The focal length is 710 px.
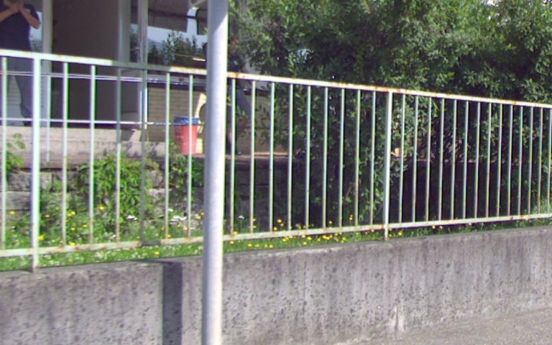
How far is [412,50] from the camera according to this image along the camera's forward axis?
22.8 ft

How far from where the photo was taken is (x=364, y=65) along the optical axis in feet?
23.0

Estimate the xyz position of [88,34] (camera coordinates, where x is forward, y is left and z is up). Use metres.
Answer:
(11.73, 2.94, 2.11)

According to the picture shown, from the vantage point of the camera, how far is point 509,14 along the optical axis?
8692 millimetres

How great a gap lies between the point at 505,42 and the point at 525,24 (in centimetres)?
36

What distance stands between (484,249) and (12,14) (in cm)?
661

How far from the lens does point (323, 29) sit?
22.7 feet

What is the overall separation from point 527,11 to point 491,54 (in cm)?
63

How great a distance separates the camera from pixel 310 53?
697cm

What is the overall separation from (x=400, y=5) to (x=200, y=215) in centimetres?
280

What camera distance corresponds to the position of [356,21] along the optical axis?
678cm

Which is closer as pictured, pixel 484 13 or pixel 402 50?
pixel 402 50

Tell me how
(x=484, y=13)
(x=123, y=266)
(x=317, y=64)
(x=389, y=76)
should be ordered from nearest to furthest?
(x=123, y=266)
(x=317, y=64)
(x=389, y=76)
(x=484, y=13)

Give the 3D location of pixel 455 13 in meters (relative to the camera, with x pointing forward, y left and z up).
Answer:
(7.97, -2.06, 1.75)

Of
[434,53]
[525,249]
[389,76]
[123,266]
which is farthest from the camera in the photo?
[389,76]

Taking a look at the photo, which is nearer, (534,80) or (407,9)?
(407,9)

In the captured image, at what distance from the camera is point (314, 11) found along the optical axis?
698cm

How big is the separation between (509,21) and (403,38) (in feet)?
6.29

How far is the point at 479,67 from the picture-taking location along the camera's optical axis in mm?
7500

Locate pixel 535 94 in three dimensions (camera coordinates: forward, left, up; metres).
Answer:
(7.46, -2.81, 0.81)

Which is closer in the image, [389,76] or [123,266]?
[123,266]

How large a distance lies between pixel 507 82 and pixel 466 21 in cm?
98

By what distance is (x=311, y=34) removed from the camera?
22.8 ft
